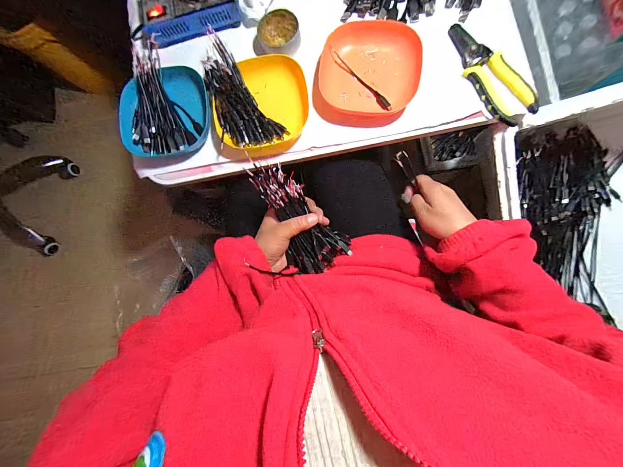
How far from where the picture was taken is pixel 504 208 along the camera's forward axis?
0.422m

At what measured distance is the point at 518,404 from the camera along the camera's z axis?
0.530ft

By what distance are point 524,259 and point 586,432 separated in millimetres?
194

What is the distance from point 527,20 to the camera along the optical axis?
2.220 ft

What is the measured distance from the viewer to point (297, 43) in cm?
41.2

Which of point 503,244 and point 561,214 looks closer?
point 503,244

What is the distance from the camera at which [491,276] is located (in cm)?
29.7

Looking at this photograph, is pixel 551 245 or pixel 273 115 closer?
pixel 273 115

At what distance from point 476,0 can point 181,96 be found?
462 millimetres

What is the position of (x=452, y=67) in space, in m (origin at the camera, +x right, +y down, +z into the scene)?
(0.206, -0.242, 0.382)

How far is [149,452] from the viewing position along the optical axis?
0.162 meters

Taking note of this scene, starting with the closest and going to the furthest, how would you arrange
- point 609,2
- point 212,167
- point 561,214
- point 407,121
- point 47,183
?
1. point 407,121
2. point 212,167
3. point 561,214
4. point 609,2
5. point 47,183

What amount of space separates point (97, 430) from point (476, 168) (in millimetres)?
745

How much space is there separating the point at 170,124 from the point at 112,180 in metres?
1.041

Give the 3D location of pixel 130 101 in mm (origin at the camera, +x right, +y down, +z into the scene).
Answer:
(-282, -206, 410)

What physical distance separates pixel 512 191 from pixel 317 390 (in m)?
0.417

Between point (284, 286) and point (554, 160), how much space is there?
0.518 metres

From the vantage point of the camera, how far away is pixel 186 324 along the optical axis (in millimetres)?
313

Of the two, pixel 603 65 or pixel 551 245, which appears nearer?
pixel 551 245

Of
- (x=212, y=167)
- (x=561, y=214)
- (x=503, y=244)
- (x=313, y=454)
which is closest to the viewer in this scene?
(x=313, y=454)

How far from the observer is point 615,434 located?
143 millimetres

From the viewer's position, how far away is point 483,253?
0.300 m

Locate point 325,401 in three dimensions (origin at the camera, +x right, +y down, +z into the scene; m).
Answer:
(0.010, 0.124, 0.193)
